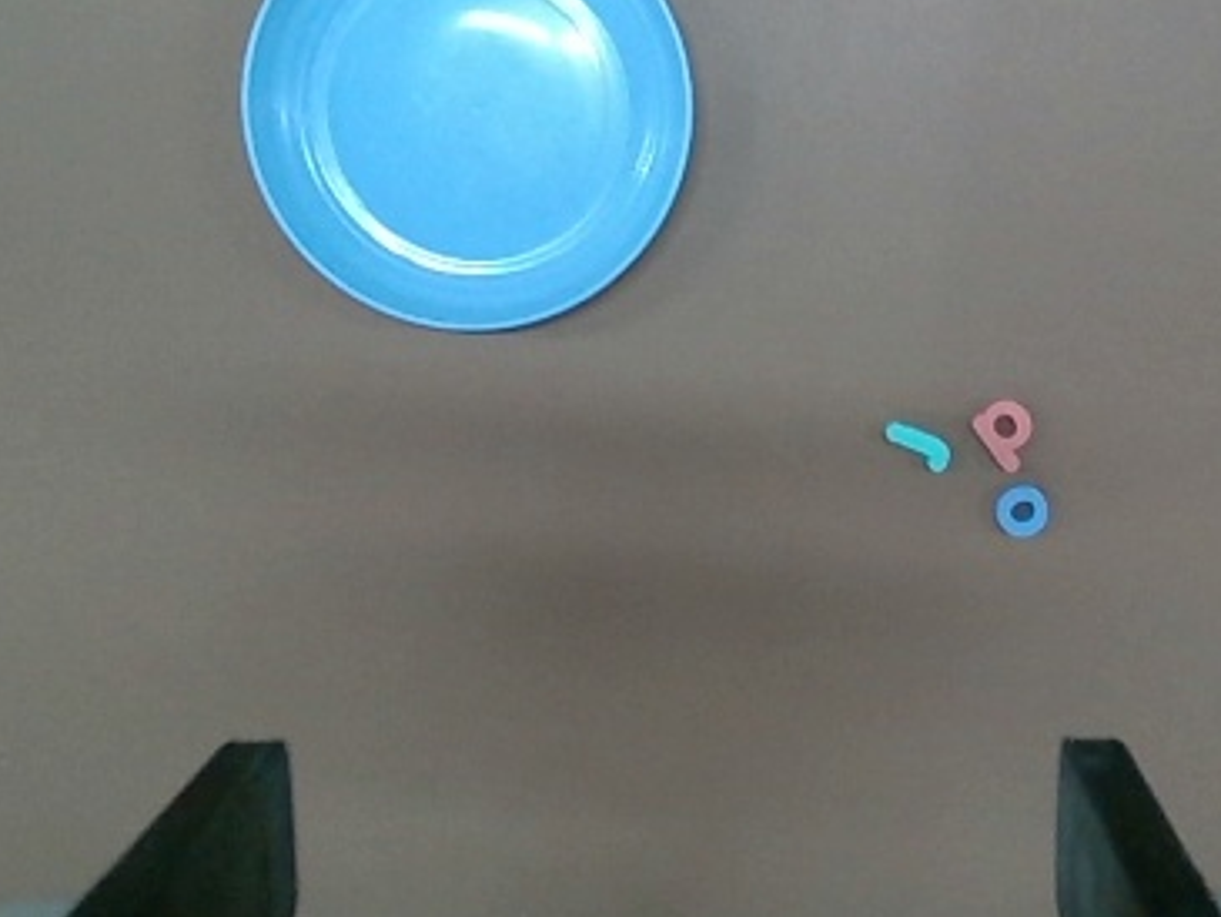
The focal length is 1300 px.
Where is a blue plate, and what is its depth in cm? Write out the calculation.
Location: (463, 61)
Edge pixels: (245, 105), (690, 105)
Size in pixels = 690 - 245 = 445 px
True size ≈ 19.8 cm
Depth = focal length · true size / size in pixels = 1300 · 19.8 / 445 = 57.8 cm
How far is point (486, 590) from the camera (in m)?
0.62
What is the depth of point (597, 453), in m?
0.62
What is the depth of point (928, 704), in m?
0.63
